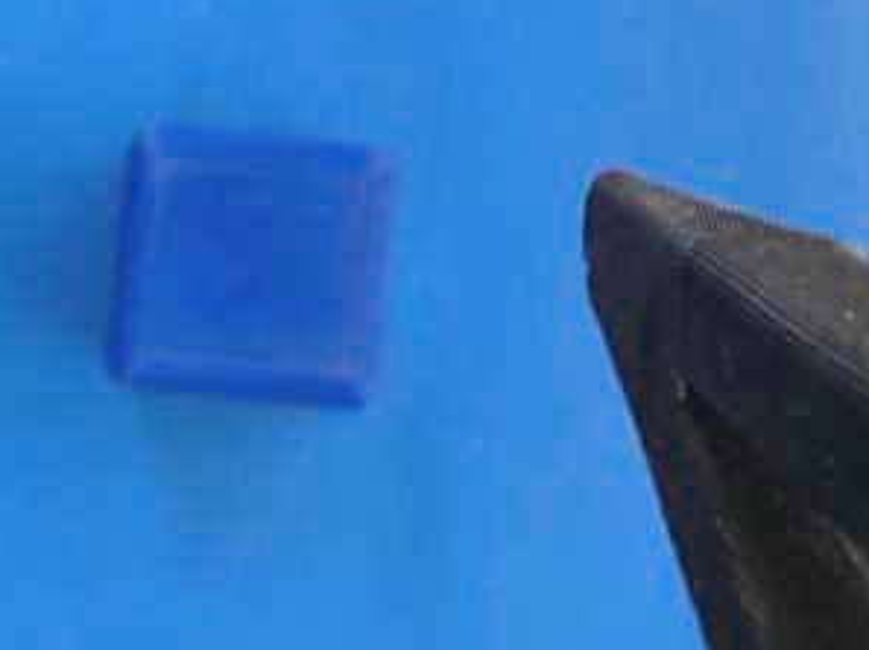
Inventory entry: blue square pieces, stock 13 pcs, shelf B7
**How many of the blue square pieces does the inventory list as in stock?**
13 pcs

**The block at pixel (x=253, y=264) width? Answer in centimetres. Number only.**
4

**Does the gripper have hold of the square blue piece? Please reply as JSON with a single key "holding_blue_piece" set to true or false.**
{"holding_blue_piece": false}

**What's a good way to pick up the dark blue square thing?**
Pinch two opposite sides gently

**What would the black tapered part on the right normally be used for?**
It looks like a gripper finger, which is normally used to grasp and pick up objects.

